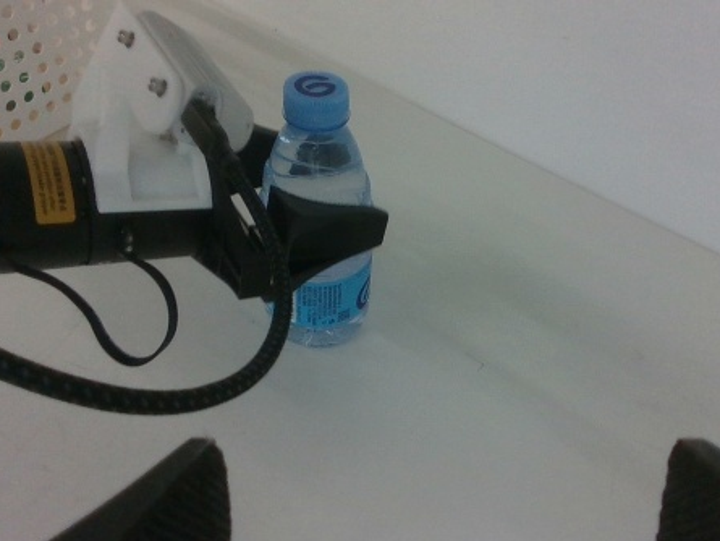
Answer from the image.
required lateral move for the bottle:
Left
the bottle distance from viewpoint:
14.0 inches
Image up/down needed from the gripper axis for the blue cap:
Up
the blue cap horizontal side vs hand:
Left
